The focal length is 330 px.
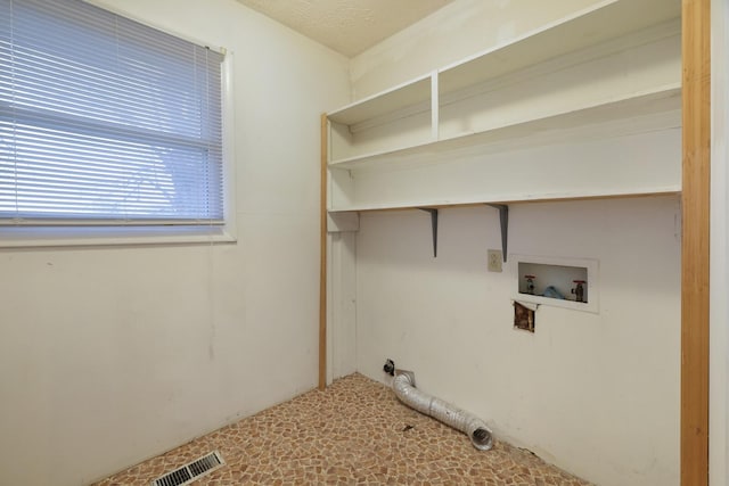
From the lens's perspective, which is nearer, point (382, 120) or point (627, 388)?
point (627, 388)

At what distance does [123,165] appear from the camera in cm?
159

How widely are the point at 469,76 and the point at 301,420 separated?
221cm

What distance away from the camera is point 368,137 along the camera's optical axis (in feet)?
8.11

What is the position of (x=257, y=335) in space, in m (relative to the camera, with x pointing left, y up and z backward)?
(0.68, -0.59, -2.10)

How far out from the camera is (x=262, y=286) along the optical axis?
2.11 meters

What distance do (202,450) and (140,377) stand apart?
1.70ft

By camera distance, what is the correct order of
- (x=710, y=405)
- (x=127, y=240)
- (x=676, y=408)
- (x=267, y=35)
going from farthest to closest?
(x=267, y=35) → (x=127, y=240) → (x=676, y=408) → (x=710, y=405)

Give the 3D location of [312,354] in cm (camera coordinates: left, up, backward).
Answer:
(38, -81, -239)

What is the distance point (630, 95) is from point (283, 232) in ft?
6.11

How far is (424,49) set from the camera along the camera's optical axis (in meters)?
2.11

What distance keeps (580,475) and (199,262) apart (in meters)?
2.21

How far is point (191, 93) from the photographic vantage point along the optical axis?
5.87 ft

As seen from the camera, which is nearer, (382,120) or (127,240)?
(127,240)

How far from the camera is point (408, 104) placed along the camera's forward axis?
2.16 metres

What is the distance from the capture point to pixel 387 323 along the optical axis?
244 cm

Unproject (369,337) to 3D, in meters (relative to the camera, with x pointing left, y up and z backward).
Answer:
(-0.04, -0.73, -2.56)

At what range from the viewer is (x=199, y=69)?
1804mm

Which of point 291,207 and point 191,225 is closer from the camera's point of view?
point 191,225

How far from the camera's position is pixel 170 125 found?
1718mm

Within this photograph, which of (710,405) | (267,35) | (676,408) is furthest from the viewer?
(267,35)

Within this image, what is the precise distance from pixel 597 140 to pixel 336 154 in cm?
160

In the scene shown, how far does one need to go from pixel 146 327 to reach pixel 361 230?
152cm
